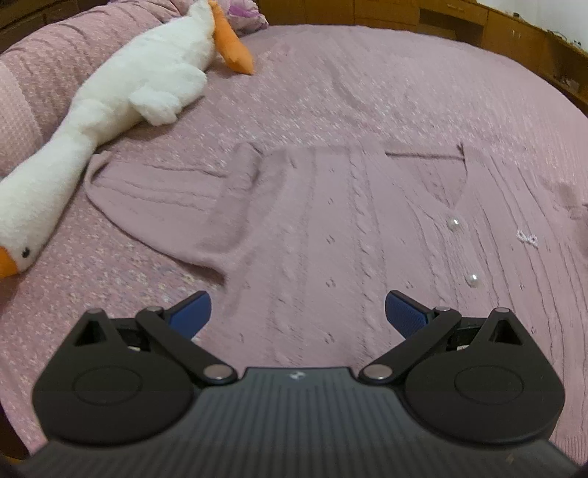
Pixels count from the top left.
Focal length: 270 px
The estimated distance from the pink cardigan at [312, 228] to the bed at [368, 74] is 503 millimeters.
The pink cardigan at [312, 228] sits 276 millimeters from the camera.
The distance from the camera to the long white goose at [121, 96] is 396 millimeters.
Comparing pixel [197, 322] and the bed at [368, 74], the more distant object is the bed at [368, 74].
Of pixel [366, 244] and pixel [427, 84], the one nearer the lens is pixel [366, 244].
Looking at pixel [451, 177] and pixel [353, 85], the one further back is pixel [353, 85].
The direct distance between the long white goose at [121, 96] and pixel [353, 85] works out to 476 millimeters.
